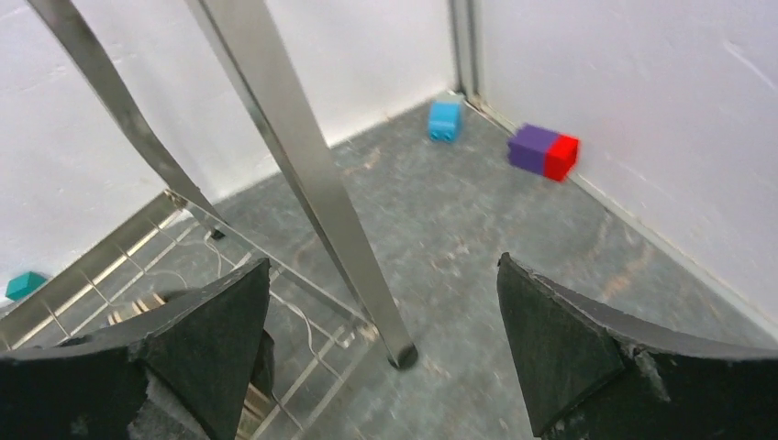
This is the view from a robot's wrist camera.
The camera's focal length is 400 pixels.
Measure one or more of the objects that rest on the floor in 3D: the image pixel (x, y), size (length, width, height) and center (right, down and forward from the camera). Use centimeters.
- red block: [561, 158], [3.1, 2.0, 3.3], [16.5, -5.5, 37.8] cm
- purple block: [528, 148], [3.8, 3.2, 3.3], [14.3, -6.8, 39.6] cm

